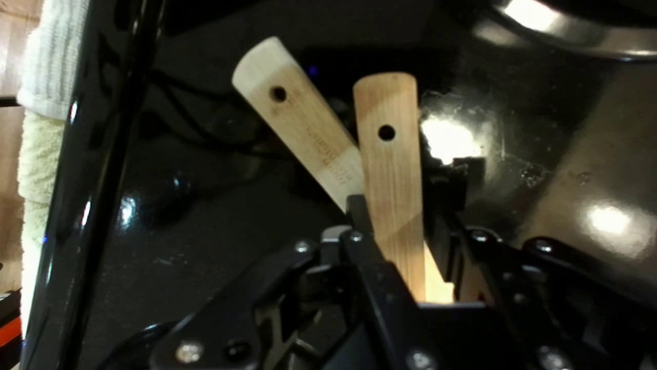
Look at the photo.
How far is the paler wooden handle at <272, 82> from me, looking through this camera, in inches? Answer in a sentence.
The camera sees the paler wooden handle at <272, 82> at a depth of 6 inches.
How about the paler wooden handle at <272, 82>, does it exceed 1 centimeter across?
Yes
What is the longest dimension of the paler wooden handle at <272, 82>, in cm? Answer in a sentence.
Lengthwise, the paler wooden handle at <272, 82> comes in at around 7 centimeters.
